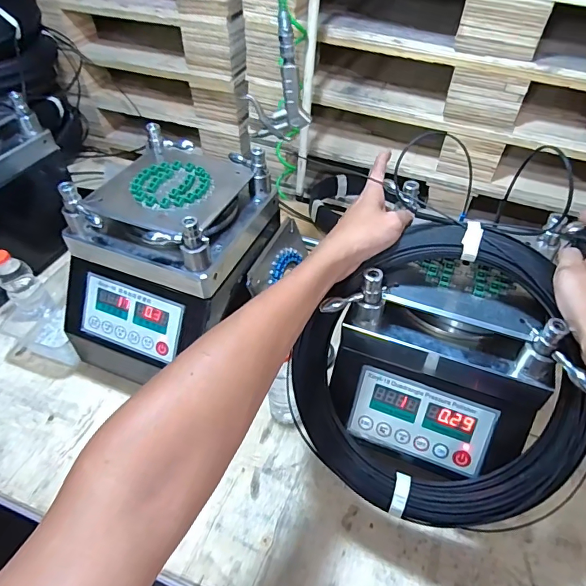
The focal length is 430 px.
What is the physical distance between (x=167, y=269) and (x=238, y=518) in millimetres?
330

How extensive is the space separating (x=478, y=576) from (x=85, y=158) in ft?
4.071

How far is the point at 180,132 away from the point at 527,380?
1105 mm

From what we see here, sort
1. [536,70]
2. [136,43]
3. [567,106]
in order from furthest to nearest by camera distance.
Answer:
[136,43] → [567,106] → [536,70]

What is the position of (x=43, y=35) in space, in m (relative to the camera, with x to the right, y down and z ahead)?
(-0.583, -0.606, 1.038)

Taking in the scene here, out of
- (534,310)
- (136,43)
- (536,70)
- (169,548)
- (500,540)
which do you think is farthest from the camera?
(136,43)

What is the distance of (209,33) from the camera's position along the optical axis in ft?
3.166

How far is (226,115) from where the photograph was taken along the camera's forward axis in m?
1.100

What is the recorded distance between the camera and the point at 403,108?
36.13 inches

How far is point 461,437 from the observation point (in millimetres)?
476

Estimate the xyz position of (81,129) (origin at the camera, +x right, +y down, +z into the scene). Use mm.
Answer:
(-553, -430, 1161)

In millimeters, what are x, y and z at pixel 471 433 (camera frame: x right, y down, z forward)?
(197, 154, 472)

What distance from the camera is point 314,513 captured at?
567mm

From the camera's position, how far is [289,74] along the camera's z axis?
62.8 cm

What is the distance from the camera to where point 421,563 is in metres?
0.526

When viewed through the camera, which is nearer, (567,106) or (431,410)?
(431,410)

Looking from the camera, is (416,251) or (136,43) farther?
(136,43)

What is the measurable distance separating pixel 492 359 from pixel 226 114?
0.918 meters

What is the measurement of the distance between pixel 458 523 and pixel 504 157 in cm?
73.5

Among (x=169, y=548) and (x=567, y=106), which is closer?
(x=169, y=548)

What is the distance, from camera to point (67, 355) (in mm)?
729

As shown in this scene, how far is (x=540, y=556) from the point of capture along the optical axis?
1.734ft

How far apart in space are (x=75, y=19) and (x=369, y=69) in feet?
2.465
